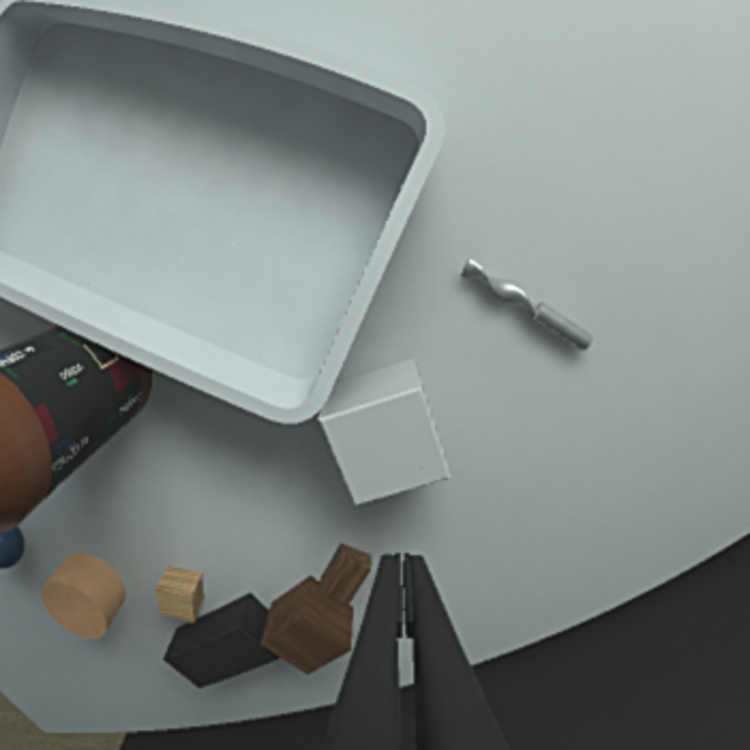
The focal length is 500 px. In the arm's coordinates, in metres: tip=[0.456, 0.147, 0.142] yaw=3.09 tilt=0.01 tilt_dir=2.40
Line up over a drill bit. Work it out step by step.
Drill bit: at (536, 311)
Going straight down, the gripper lands at: (396, 477)
Offset right in the image: about 0.069 m
Offset up in the image: about 0.074 m
Image right, in the arm's axes = (cos(yaw), sin(yaw)) = (cos(3.09), sin(3.09)) = (-0.999, 0.052)
Image up, in the arm's axes = (-sin(yaw), cos(yaw)) = (-0.052, -0.999)
Move = offset right * image right + offset up * image up = 0.069 * (-0.999, 0.052) + 0.074 * (-0.052, -0.999) = (-0.073, -0.070) m
Target = tip + move = (0.456, 0.147) + (-0.073, -0.070) = (0.383, 0.077) m
Length of the move = sqrt((-0.073)^2 + (-0.070)^2) = 0.101 m
Lined up before the move (within 0.02 m)? 0.101 >= 0.02, so no
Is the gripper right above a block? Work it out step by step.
Block: at (346, 573)
Going straight down, the gripper lands at: (396, 477)
Offset right in the image: about -0.026 m
Offset up in the image: about -0.086 m
Image right, in the arm's axes = (cos(yaw), sin(yaw)) = (cos(3.09), sin(3.09)) = (-0.999, 0.052)
Image up, in the arm's axes = (-sin(yaw), cos(yaw)) = (-0.052, -0.999)
Move = offset right * image right + offset up * image up = -0.026 * (-0.999, 0.052) + (-0.086) * (-0.052, -0.999) = (0.030, 0.085) m
Target = tip + move = (0.456, 0.147) + (0.030, 0.085) = (0.486, 0.232) m
Length of the move = sqrt(0.030^2 + 0.085^2) = 0.090 m
Lined up (within 0.02 m)? 0.090 >= 0.02, so no
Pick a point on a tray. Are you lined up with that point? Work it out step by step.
Tray: at (181, 189)
Going straight down, the gripper lands at: (396, 477)
Offset right in the image: about -0.114 m
Offset up in the image: about 0.132 m
Image right, in the arm's axes = (cos(yaw), sin(yaw)) = (cos(3.09), sin(3.09)) = (-0.999, 0.052)
Image up, in the arm's axes = (-sin(yaw), cos(yaw)) = (-0.052, -0.999)
Move = offset right * image right + offset up * image up = -0.114 * (-0.999, 0.052) + 0.132 * (-0.052, -0.999) = (0.107, -0.138) m
Target = tip + move = (0.456, 0.147) + (0.107, -0.138) = (0.563, 0.009) m
Length of the move = sqrt(0.107^2 + (-0.138)^2) = 0.175 m
Lined up (within 0.02 m)? 0.175 >= 0.02, so no
